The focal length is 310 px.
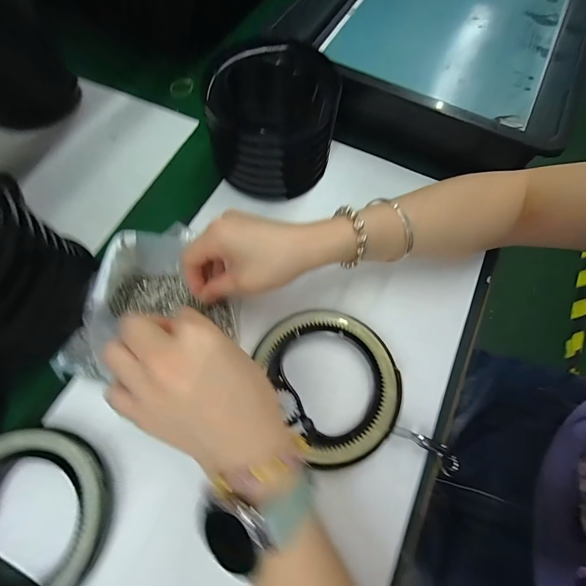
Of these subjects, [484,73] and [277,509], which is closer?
[277,509]

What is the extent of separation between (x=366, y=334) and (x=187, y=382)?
6.70 inches

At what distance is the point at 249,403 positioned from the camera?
0.573 ft

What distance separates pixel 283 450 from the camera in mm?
169

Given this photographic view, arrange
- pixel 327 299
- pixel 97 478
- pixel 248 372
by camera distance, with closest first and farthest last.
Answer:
1. pixel 248 372
2. pixel 97 478
3. pixel 327 299

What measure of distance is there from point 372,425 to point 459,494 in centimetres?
17.6

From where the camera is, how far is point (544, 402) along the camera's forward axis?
35.8cm

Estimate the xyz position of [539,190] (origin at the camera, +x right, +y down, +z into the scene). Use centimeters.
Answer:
(20.2, -8.4, 25.6)

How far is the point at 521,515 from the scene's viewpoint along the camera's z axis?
11.86 inches

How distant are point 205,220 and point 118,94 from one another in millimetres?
253

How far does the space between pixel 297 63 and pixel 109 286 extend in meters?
0.283

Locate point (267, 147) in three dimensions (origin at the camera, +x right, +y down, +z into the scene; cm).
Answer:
(-2.4, -13.7, 29.5)

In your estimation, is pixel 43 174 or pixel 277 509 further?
pixel 43 174

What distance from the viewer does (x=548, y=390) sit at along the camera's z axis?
37.0 centimetres

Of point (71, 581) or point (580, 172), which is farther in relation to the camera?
point (580, 172)

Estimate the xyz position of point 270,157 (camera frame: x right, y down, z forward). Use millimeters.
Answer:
(-22, -132, 305)

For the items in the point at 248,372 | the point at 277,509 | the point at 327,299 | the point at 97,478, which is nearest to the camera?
the point at 277,509

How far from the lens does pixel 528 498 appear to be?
303mm

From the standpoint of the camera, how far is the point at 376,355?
0.282 metres

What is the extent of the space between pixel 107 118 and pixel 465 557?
67.7 cm

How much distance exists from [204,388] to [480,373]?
385mm

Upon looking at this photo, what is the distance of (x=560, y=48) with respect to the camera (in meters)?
0.475

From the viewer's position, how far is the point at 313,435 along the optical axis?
25.6 centimetres
